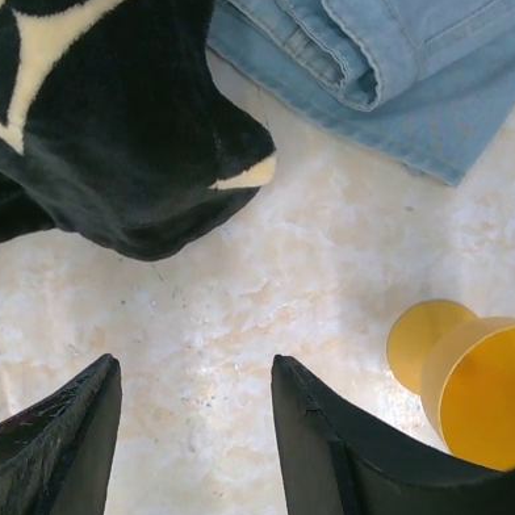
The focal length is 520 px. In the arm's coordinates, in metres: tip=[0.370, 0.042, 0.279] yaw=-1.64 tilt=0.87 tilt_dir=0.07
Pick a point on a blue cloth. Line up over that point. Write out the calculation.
Blue cloth: at (411, 66)
Going straight down, the gripper lands at: (256, 316)
Offset right in the picture ≈ 0.108 m
Offset up in the picture ≈ 0.176 m
Picture right, in the arm's axes = (cos(yaw), sin(yaw)) = (cos(-1.64), sin(-1.64)) = (-0.069, -0.998)
Picture up, in the arm's axes = (-sin(yaw), cos(yaw)) = (0.998, -0.069)
Move = offset right × picture right + offset up × picture up = 0.108 × (-0.069, -0.998) + 0.176 × (0.998, -0.069) = (0.168, -0.120) m
Goal = tip + move = (0.370, 0.042) + (0.168, -0.120) = (0.538, -0.078) m
Length of the move = √(0.168² + (-0.120)²) = 0.206 m
Lined up already (within 0.02 m)? 0.206 ≥ 0.02, so no
